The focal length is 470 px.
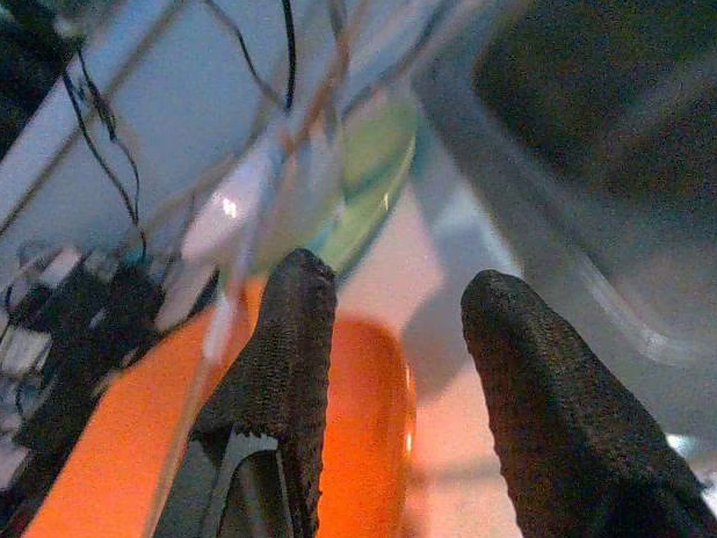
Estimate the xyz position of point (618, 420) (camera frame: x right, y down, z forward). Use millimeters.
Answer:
(35, 20, 61)

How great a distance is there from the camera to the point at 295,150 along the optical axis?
27.7 centimetres

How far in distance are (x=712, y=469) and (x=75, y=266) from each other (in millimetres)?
598

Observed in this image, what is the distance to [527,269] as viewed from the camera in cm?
18.9

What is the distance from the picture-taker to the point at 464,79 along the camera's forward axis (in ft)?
1.173

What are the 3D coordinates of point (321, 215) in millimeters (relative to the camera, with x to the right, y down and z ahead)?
(-26, -38, 323)

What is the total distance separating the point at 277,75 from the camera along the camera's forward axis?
483 mm

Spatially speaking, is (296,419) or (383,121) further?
(383,121)

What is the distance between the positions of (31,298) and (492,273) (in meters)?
0.605

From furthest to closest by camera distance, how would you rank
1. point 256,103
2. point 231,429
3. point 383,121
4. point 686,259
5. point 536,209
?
1. point 256,103
2. point 383,121
3. point 536,209
4. point 686,259
5. point 231,429

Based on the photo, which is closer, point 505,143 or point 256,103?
point 505,143

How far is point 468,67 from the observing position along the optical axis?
36.7 centimetres

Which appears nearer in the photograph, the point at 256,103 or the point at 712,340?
the point at 712,340

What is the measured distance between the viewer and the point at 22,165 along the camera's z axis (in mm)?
523

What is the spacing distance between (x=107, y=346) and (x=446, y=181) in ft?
1.482

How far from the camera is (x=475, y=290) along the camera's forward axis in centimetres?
9.8

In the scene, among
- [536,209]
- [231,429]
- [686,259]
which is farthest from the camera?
[536,209]

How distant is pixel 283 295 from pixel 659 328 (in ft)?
0.378

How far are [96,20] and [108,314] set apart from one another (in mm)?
307

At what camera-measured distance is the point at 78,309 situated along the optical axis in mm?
526

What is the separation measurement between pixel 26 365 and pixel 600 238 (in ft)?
1.881

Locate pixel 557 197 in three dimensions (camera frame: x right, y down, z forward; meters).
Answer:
(0.087, -0.031, 0.203)

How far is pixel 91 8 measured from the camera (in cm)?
41.3
